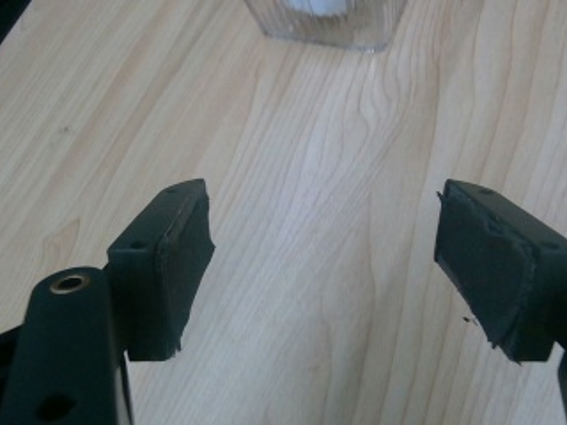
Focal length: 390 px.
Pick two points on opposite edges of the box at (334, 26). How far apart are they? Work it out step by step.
Actual span ≈ 7.9 cm
Endpoints: (259, 26), (396, 26)
Span in the image = 396 - 259 = 137 px
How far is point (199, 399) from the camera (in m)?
0.178
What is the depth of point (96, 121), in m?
0.256
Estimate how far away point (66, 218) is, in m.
0.237
